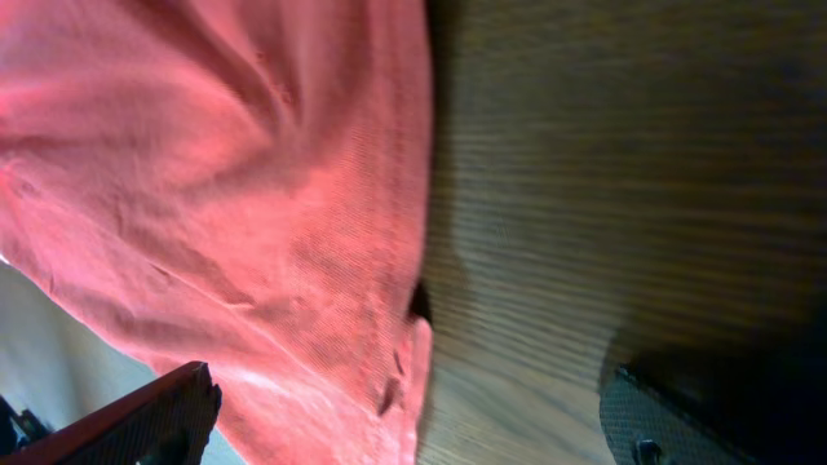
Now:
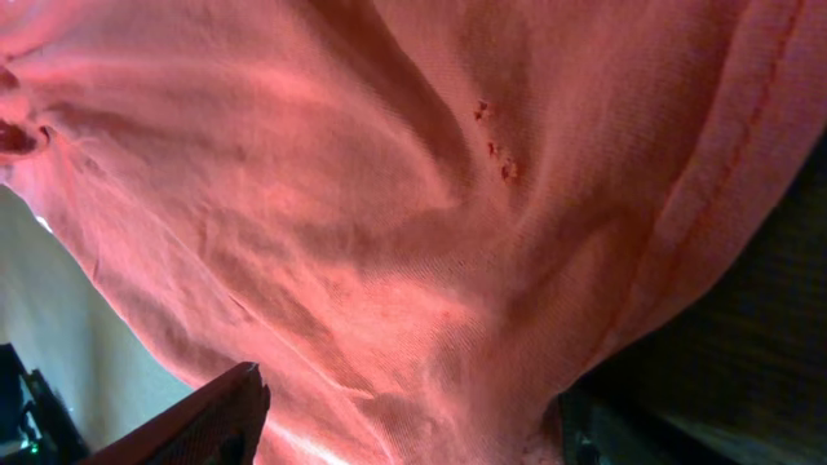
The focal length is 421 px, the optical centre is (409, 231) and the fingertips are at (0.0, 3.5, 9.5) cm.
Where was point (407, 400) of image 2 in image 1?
[276, 295]
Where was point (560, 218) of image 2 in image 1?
[320, 122]
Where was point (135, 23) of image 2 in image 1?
[25, 50]
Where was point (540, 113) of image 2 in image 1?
[295, 51]
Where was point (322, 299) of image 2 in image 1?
[206, 239]
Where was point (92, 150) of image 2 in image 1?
[21, 170]
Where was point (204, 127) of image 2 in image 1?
[105, 128]
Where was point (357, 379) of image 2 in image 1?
[239, 295]
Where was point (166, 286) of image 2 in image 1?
[108, 278]
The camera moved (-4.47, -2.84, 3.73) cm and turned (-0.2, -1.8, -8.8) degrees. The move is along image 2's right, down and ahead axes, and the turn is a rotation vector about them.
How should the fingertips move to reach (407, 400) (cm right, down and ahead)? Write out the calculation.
Same point in image 1: (276, 295)
Lens distortion: small
Corrected for the turn = (276, 295) rotated by (0.2, 1.8, 8.8) degrees = (282, 273)
Shift in y = 273 − 400 = -127 px
Pixels from centre = 273 − 231 = 42 px
Depth = (focal length × move down − pixels from centre × move ahead) ÷ shift = (421 × (-2.84) − 42 × 3.73) ÷ (-127) = (-1195.64 − 156.66) ÷ (-127) = -1352.3 ÷ (-127) = 10.6 cm
Right of the camera = (x − centre x) × depth ÷ focal length = (407 − 409) × 10.6 ÷ 421 = -0.1 cm
Down from the camera = (y − centre y) × depth ÷ focal length = (400 − 231) × 10.6 ÷ 421 = 4.3 cm
Offset = (right, down, depth) − fingertips = (-0.1, 4.3, 10.6) − (0.0, 3.5, 9.5) = (-0.1, 0.8, 1.1) cm
Would the fingertips close on that exact spot? maybe
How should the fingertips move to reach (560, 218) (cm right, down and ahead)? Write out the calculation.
Same point in image 1: (320, 122)
Lens distortion: small
Corrected for the turn = (320, 122) rotated by (0.2, 1.8, 8.8) degrees = (351, 110)
Shift in x = 351 − 560 = -209 px
Pixels from centre = 351 − 409 = -58 px
Depth = (focal length × move right − pixels from centre × move ahead) ÷ shift = (421 × (-4.47) − (-58) × 3.73) ÷ (-209) = (-1881.87 − (-216.34)) ÷ (-209) = -1665.53 ÷ (-209) = 8.0 cm
Right of the camera = (x − centre x) × depth ÷ focal length = (560 − 409) × 8.0 ÷ 421 = 2.9 cm
Down from the camera = (y − centre y) × depth ÷ focal length = (218 − 231) × 8.0 ÷ 421 = -0.2 cm
Offset = (right, down, depth) − fingertips = (2.9, -0.2, 8.0) − (0.0, 3.5, 9.5) = (2.9, -3.7, -1.5) cm
Would the fingertips close on that exact spot? no
